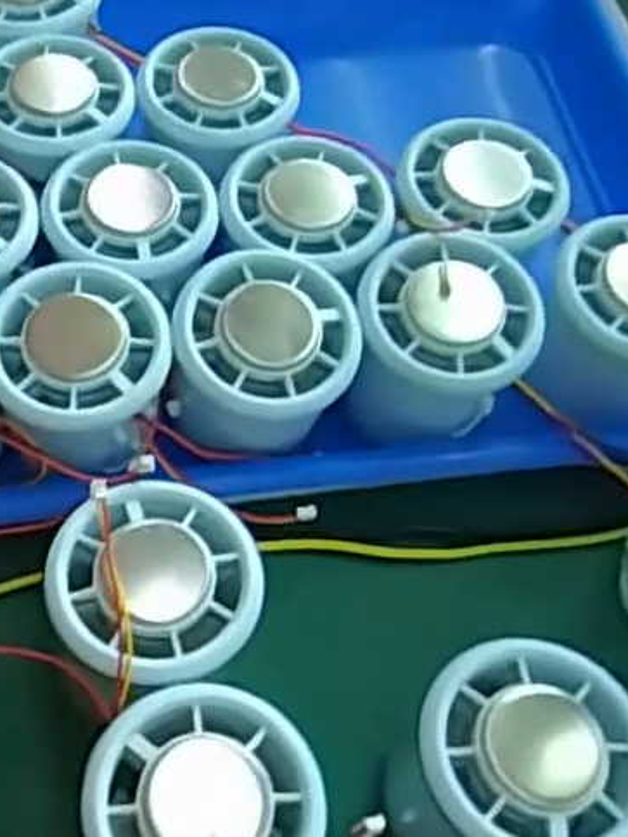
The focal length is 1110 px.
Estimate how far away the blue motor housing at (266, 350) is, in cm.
34.7
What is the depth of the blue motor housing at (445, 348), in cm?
36.5
